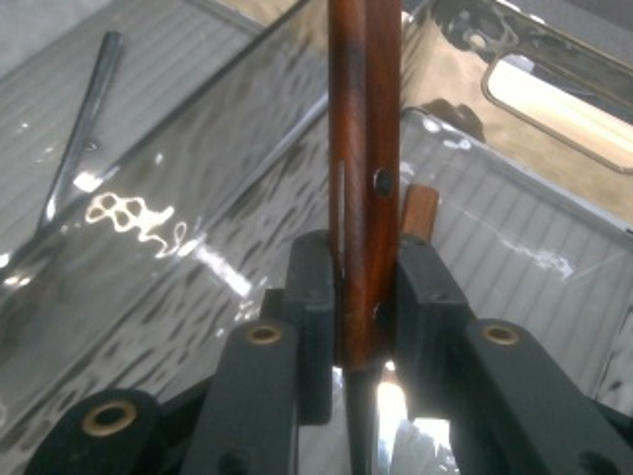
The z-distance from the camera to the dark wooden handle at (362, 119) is 8 cm.
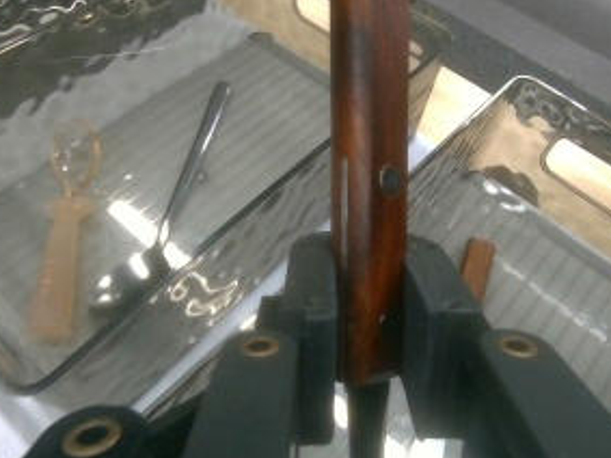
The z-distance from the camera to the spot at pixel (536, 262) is 27 cm.
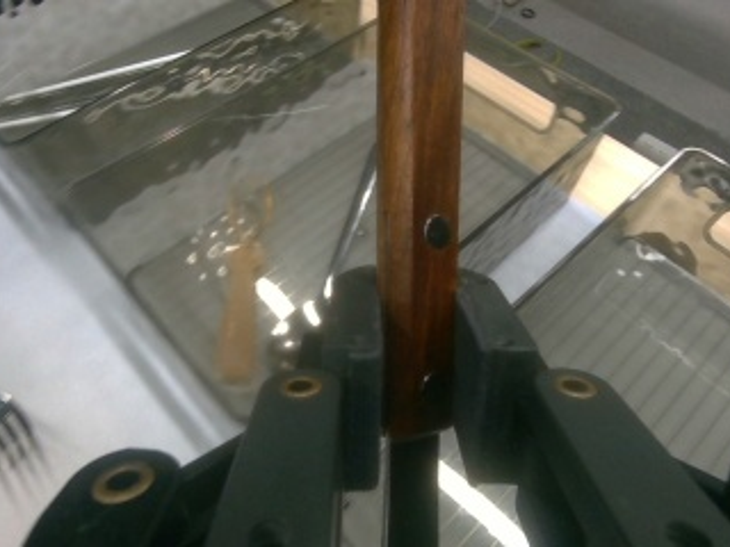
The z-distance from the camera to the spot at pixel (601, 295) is 30 cm.
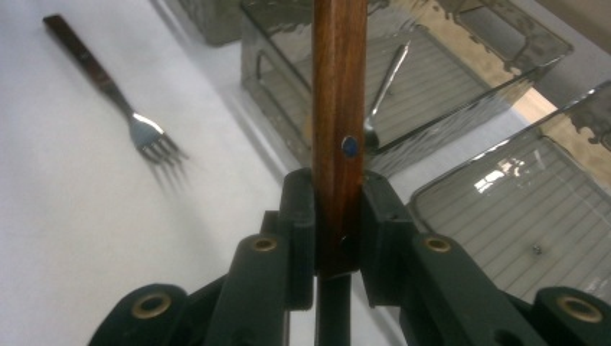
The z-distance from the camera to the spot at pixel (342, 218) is 8 cm.
